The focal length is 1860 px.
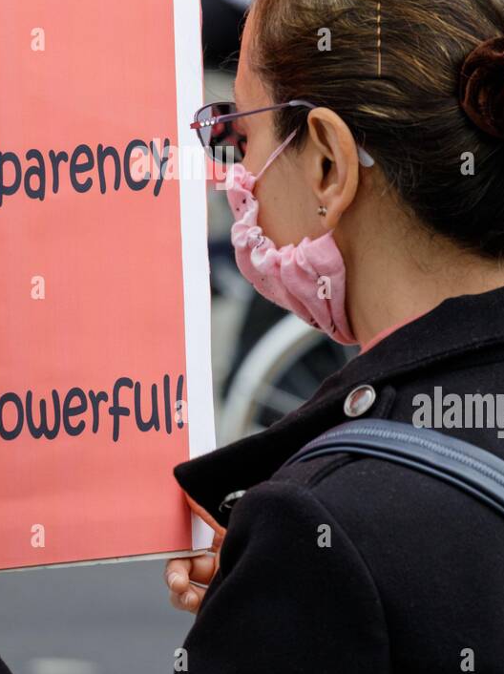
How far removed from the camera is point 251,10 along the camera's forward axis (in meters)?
1.78

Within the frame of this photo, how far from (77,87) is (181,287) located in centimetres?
24

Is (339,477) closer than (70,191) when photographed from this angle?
Yes

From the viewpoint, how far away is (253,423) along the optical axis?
5.31 metres

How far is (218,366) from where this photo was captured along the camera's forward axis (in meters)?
7.17

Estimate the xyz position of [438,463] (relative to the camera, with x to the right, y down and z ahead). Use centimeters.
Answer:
(15, 10, 153)

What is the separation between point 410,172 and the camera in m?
1.64

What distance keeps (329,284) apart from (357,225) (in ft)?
0.25

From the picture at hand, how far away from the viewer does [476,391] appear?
1612 millimetres

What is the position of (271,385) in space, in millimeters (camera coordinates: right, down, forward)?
(55, 136, 5301)

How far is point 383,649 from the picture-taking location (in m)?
1.47

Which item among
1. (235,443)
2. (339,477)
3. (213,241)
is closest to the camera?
(339,477)

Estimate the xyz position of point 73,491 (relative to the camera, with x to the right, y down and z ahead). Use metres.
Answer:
(-0.18, 0.16, 1.93)

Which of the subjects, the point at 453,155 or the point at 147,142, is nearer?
the point at 453,155

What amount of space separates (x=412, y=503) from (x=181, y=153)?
61cm

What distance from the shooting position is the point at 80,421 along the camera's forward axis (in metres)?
1.93

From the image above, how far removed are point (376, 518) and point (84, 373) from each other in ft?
1.70

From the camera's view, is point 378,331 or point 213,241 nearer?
point 378,331

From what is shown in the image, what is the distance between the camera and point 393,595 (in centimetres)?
148

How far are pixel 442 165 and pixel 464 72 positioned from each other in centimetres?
8

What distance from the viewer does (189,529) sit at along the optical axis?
198 cm

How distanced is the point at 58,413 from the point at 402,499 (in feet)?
1.71

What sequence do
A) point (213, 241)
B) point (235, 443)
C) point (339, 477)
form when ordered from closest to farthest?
point (339, 477) < point (235, 443) < point (213, 241)
